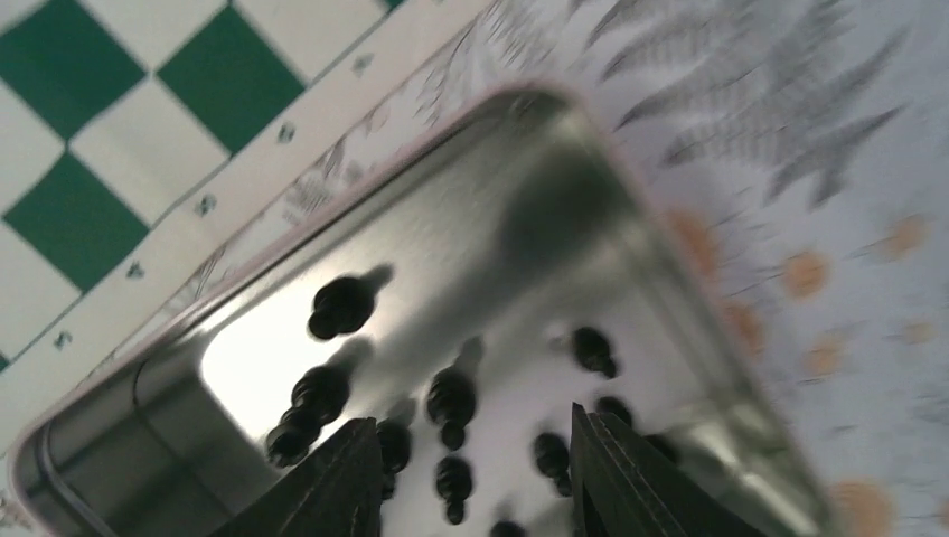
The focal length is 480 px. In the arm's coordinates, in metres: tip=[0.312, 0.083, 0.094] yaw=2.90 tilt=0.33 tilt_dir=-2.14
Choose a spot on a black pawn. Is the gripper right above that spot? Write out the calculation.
Black pawn: at (552, 453)
Spot straight below the gripper: (464, 333)
Error right in the image ≈ 0.032 m
Error up in the image ≈ -0.048 m
Image right, in the arm's axes = (cos(yaw), sin(yaw)) = (cos(2.90), sin(2.90)) = (-0.971, 0.239)
Image up, in the arm's axes = (-sin(yaw), cos(yaw)) = (-0.239, -0.971)
Move = error right × image right + error up × image up = 0.032 × (-0.971, 0.239) + (-0.048) × (-0.239, -0.971) = (-0.020, 0.054) m
Target = tip + move = (0.312, 0.083) + (-0.020, 0.054) = (0.292, 0.137) m
Distance to move = √((-0.020)² + 0.054²) = 0.058 m
Lined up (within 0.02 m)? 0.058 ≥ 0.02, so no
